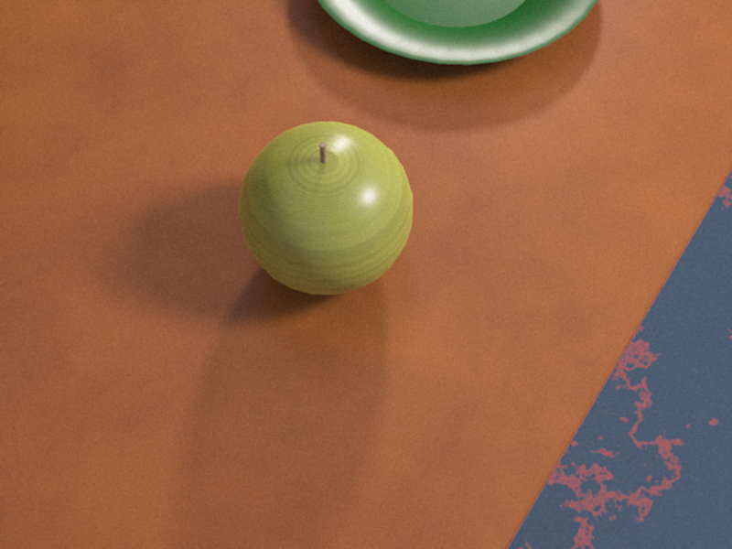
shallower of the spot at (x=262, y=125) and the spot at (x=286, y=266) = The spot at (x=286, y=266).
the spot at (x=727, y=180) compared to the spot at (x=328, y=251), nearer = The spot at (x=328, y=251).
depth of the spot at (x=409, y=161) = 47.1 cm.
